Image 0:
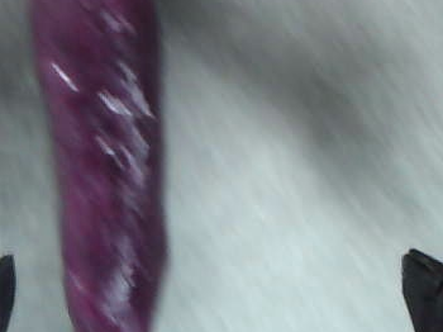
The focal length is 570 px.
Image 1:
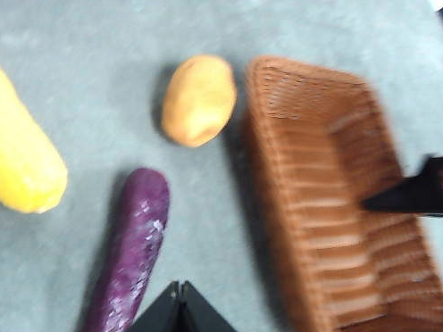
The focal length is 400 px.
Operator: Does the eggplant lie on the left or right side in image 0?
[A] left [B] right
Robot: A
